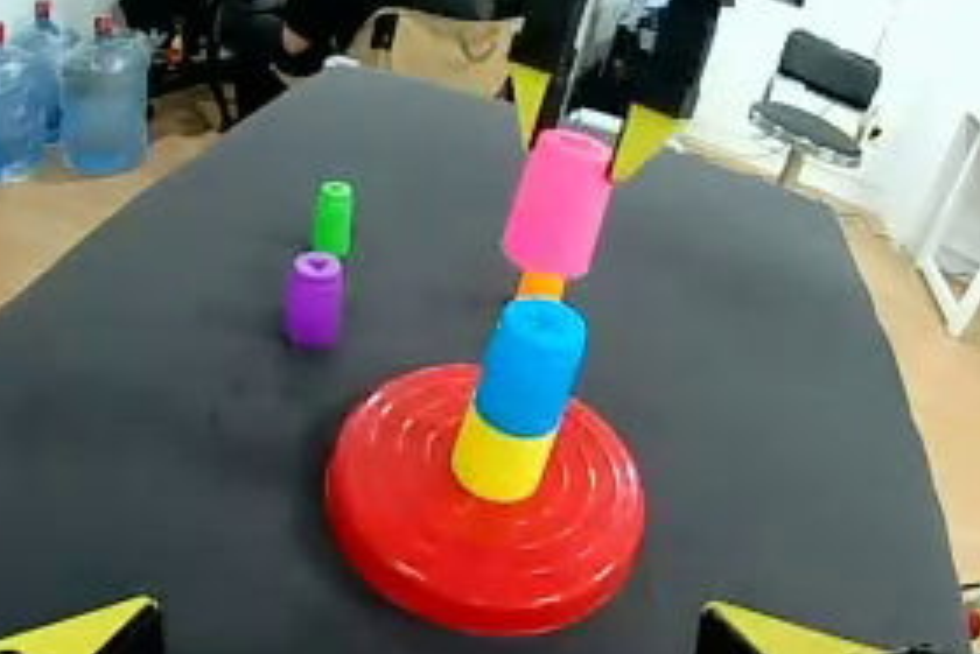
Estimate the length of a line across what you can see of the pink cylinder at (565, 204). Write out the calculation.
Real span ≈ 3.8 cm
Endpoints: (514, 192), (603, 214)
Apparent span = √((603 - 514)² + (214 - 192)²) = 92 px
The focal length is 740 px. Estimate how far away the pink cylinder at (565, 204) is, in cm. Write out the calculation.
Distance = focal length × real span / apparent span = 740 × 3.8 / 92 = 30.6 cm
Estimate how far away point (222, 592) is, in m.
0.321
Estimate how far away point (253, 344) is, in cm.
46.6
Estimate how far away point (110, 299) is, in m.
0.476
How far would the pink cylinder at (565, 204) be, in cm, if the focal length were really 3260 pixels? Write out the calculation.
Distance = focal length × real span / apparent span = 3260 × 3.8 / 92 = 134.7 cm
